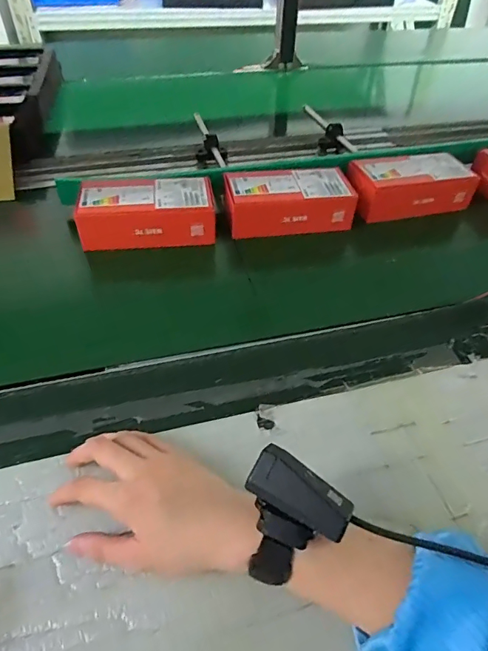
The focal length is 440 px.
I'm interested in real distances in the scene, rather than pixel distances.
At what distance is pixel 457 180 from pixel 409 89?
186.9cm

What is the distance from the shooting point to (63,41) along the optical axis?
2000 millimetres

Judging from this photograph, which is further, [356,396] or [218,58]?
[218,58]

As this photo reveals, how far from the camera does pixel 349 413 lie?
421 millimetres

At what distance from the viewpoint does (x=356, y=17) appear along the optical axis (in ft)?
6.567

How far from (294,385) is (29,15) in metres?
1.891

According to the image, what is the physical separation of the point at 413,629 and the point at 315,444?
0.536 ft

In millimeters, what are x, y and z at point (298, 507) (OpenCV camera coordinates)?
(35, 118, 284)

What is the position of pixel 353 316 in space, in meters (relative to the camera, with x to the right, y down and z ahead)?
(0.184, -0.014, 0.737)

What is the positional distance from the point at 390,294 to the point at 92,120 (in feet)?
3.153

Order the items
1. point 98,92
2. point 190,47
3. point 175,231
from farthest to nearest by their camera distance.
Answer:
point 190,47
point 98,92
point 175,231

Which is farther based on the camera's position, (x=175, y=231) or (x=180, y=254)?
(x=180, y=254)

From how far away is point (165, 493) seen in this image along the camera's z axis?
1.048 ft

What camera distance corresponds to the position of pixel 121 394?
45.3 cm

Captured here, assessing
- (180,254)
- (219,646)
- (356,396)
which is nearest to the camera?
(219,646)

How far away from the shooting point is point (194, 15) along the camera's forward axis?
5.952 ft

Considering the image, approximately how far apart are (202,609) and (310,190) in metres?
0.522

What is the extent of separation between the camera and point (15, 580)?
330mm

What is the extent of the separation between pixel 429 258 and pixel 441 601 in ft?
1.793

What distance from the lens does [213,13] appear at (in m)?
1.828

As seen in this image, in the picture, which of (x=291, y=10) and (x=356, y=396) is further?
(x=291, y=10)

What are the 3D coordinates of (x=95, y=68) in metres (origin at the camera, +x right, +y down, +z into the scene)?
(-0.683, -1.184, 2.023)

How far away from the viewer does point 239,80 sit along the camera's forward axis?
1.156 meters
